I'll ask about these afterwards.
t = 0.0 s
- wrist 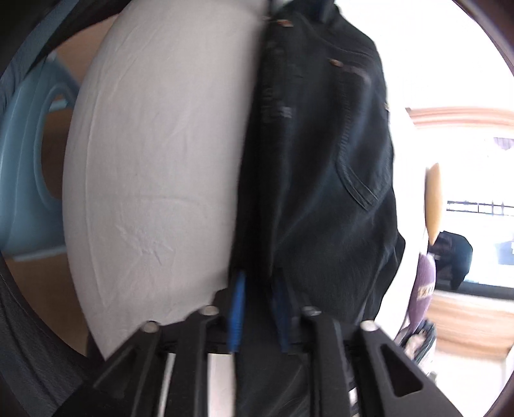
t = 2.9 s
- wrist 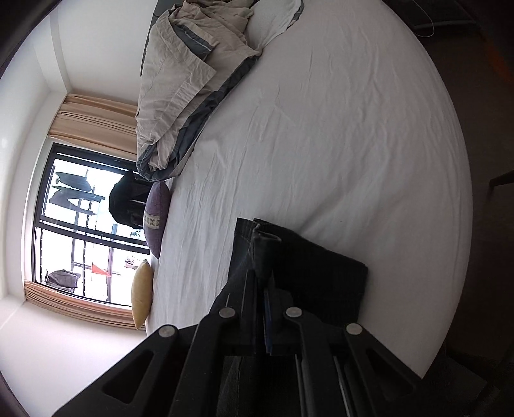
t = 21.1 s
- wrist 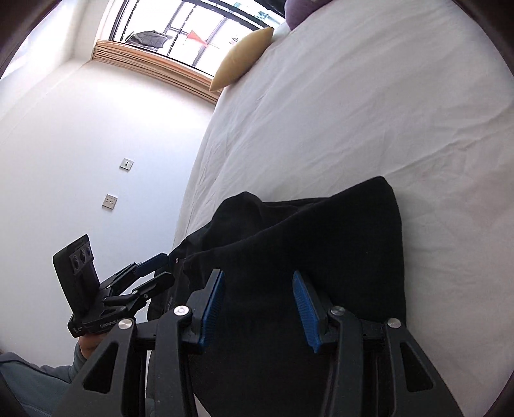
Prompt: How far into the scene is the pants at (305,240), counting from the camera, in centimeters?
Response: 12.1 cm

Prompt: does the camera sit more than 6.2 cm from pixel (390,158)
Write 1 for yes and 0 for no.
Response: 1

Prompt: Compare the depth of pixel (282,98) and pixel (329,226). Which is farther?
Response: Pixel (282,98)

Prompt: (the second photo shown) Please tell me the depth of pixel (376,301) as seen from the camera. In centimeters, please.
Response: 11.8 cm

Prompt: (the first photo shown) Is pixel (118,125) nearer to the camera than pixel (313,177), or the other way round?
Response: Pixel (118,125)

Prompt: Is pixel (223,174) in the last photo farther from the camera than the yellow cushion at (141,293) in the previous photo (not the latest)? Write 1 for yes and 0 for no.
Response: 0

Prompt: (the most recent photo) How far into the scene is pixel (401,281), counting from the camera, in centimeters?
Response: 7.6 cm

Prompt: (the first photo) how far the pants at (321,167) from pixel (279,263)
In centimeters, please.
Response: 6.4 cm

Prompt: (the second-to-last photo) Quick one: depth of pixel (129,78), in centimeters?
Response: 157.9 cm

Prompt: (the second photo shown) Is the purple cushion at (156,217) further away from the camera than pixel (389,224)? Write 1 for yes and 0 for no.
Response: 1

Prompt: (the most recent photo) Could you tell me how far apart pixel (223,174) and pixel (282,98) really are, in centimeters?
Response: 17.8 cm

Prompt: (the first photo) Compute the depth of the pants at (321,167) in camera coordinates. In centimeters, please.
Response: 11.4 cm

